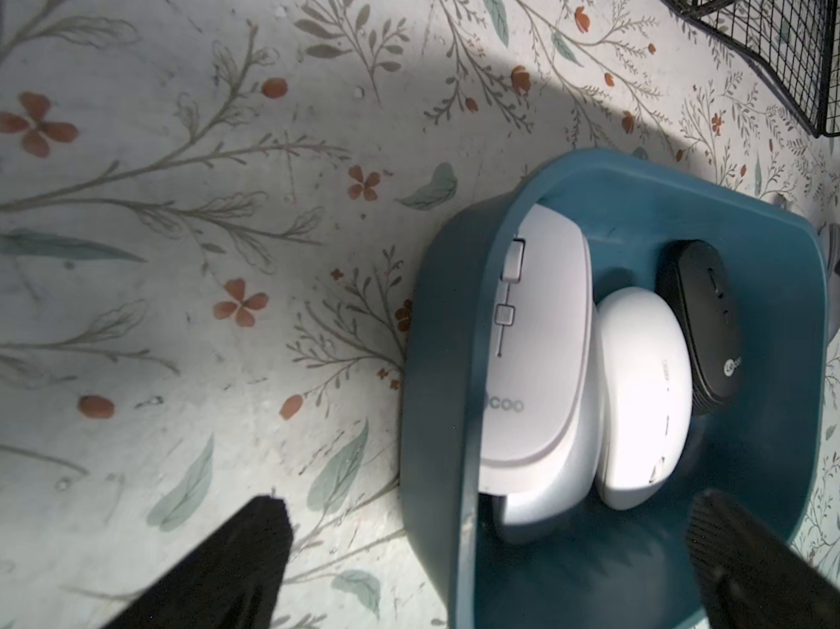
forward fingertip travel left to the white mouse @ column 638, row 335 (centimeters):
10.7
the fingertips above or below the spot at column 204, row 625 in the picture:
above
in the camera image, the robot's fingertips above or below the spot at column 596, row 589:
above
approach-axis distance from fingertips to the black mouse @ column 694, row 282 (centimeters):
15.0
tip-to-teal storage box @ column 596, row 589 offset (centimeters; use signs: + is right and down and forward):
+4.7, +10.1, +4.0
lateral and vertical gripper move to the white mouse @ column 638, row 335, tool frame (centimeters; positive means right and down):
+7.5, +2.9
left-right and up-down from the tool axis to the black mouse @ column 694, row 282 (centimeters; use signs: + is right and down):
+12.0, +2.5
